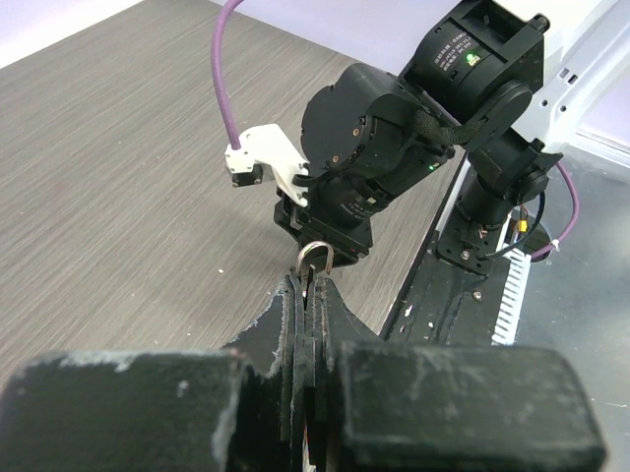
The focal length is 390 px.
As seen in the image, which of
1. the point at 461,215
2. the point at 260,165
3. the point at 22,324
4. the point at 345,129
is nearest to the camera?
the point at 345,129

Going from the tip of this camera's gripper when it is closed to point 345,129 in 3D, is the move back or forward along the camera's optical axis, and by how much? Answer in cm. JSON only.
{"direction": "forward", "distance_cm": 9.3}

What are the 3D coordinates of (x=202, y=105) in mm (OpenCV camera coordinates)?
(-181, -211, 613)

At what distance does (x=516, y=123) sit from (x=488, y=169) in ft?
0.184

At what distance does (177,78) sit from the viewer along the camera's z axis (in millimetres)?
650

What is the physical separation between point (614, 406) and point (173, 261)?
50.4cm

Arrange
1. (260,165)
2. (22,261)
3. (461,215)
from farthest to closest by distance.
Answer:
(461,215) > (22,261) > (260,165)

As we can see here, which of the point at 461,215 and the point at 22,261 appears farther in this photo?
the point at 461,215

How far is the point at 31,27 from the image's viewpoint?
2.114 feet

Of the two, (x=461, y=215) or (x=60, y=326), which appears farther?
(x=461, y=215)

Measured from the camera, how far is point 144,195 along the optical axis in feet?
1.614

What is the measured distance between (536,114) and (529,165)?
0.052 metres

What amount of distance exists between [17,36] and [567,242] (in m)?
0.913

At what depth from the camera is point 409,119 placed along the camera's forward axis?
0.252 metres

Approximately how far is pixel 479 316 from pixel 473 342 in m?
0.036

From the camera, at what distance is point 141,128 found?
1.859 ft

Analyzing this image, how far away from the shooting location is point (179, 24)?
2.476 feet

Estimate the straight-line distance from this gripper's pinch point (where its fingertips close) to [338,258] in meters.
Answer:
0.257

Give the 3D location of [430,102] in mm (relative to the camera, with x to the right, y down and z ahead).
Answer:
(80, -94, 268)

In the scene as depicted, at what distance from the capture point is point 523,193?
0.428 metres

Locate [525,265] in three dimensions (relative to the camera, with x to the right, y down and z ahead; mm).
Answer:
(272, 35, 498)

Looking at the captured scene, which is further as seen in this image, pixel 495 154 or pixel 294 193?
pixel 495 154

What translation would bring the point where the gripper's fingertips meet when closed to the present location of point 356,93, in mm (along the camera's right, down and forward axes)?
(28, -107, 87)

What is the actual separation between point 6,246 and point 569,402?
54.1 centimetres

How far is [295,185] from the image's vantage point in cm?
32.1

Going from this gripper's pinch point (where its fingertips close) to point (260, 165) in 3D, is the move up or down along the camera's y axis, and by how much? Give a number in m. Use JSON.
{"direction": "up", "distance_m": 0.078}

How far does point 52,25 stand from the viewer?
67.0 cm
